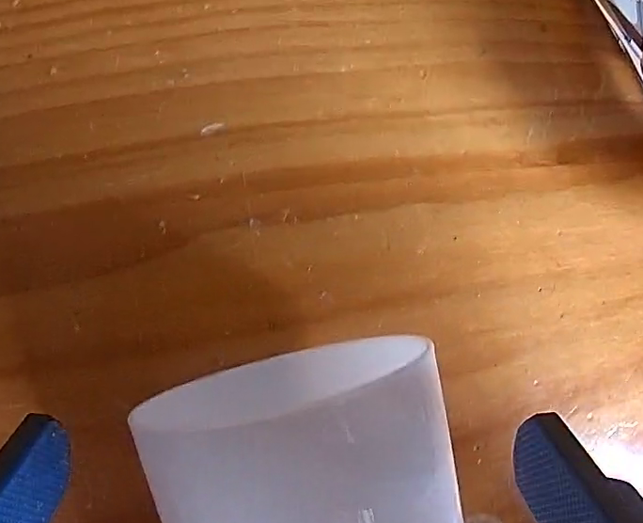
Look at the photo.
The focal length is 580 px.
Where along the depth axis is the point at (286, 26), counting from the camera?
About 15.4 cm
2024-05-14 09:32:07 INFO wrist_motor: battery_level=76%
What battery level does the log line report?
The log line reports a battery level of 76%.
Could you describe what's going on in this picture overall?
A whitish, translucent cup-like container sits between two blue-padded gripper fingers at the bottom of the view. Behind it is a worn, warm brown wooden surface, with a bright glare at the lower right and part of another object at the top right corner.
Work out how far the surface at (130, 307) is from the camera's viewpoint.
About 14.3 cm
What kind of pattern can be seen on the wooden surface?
It has darker and lighter bands of wood grain running across it, with small scratches and dents.
